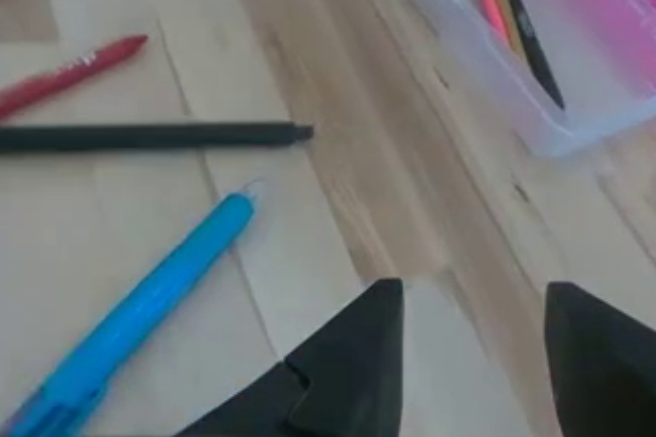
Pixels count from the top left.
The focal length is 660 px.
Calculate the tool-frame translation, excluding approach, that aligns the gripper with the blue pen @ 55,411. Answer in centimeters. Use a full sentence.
The alignment correction needed for the blue pen @ 55,411 in the gripper's frame is 11.8cm left and 7.3cm down.
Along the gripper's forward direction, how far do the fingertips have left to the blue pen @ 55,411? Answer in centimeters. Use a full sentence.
The blue pen @ 55,411 lies ahead of the gripper tips, along the gripper axis, by 6.2cm.
